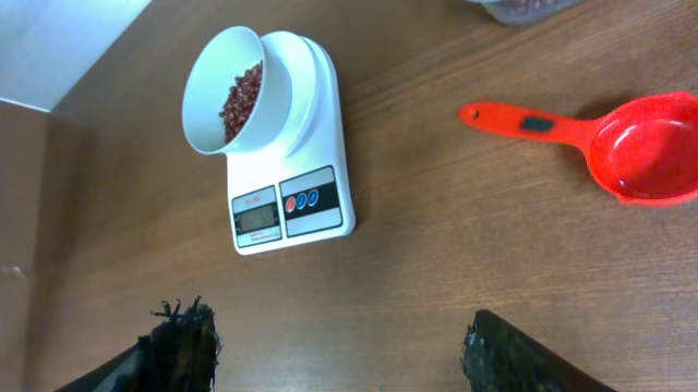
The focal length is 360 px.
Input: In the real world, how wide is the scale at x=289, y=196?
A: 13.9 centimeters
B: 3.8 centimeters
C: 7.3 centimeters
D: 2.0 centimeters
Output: A: 13.9 centimeters
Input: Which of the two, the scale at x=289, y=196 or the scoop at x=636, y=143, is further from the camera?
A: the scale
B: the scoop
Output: A: the scale
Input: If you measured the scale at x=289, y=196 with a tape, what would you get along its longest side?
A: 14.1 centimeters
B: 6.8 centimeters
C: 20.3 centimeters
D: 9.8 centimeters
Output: C: 20.3 centimeters
